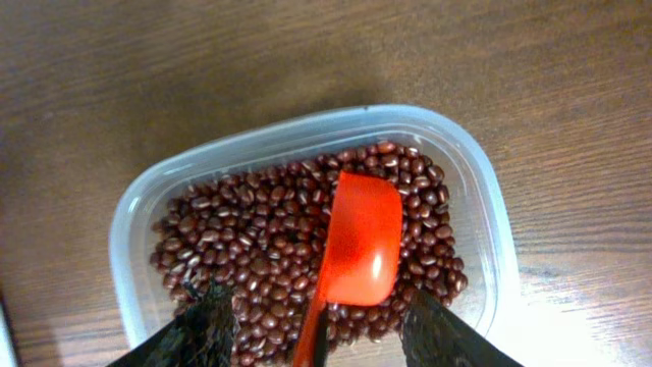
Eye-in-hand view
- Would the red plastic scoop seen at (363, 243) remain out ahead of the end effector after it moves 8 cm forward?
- no
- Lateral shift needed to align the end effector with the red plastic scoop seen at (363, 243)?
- right: 1.5 cm
